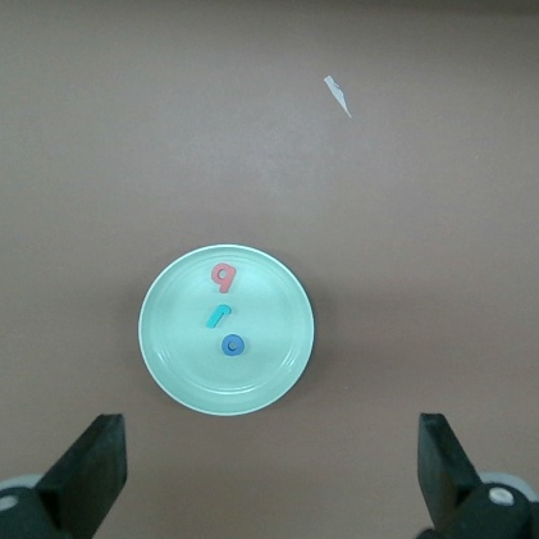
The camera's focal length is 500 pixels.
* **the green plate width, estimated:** 0.20 m
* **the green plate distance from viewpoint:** 0.58 m
